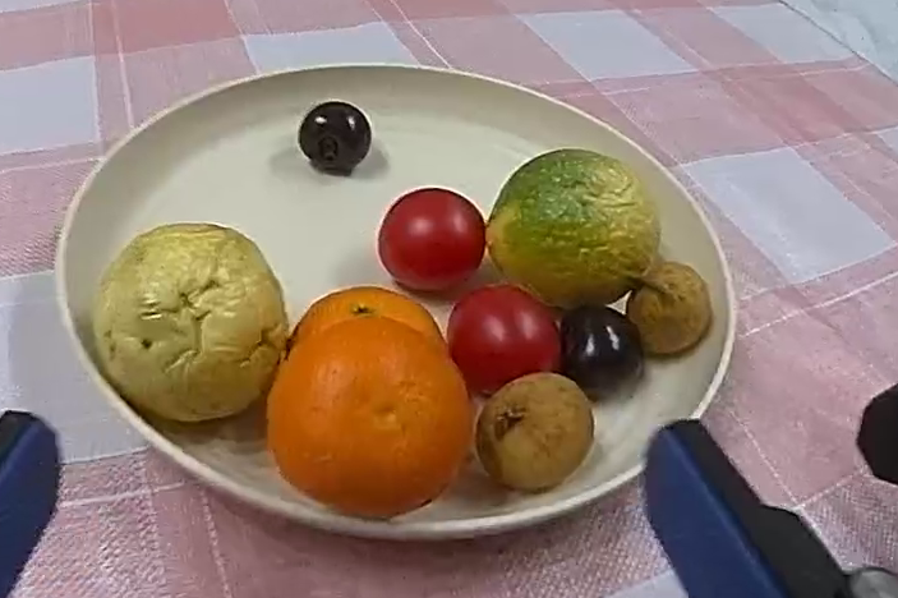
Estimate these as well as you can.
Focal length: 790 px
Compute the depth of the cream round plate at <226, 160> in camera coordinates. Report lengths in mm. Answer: 321 millimeters
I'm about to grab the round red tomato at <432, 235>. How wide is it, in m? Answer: 0.036 meters
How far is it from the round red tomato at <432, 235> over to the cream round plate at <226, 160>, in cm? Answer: 10.3 centimeters
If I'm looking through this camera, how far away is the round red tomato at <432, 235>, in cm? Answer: 25.9 centimeters
